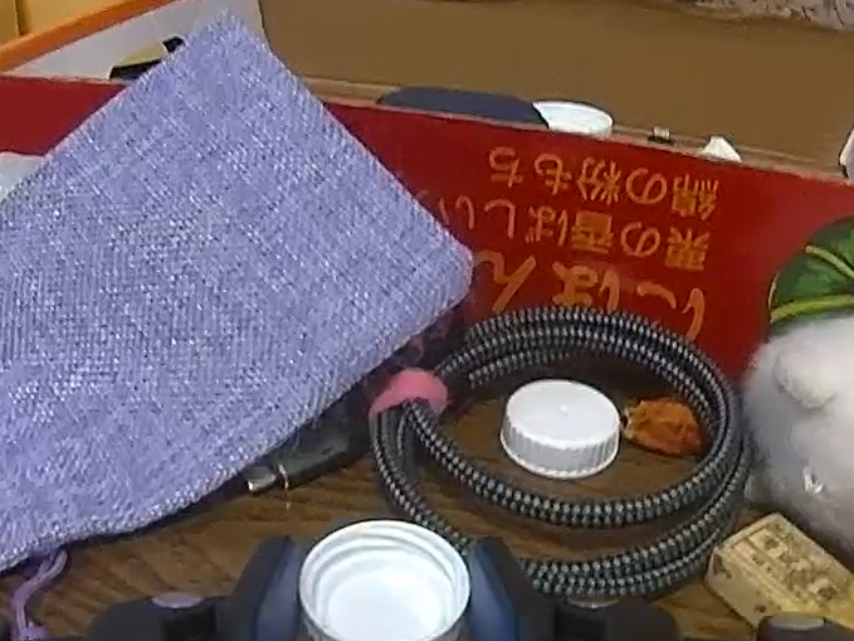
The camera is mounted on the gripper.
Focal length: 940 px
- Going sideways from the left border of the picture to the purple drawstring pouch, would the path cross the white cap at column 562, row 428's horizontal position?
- No
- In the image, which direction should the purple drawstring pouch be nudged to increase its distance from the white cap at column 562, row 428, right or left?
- Left
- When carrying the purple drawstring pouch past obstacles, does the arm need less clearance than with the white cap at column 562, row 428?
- No
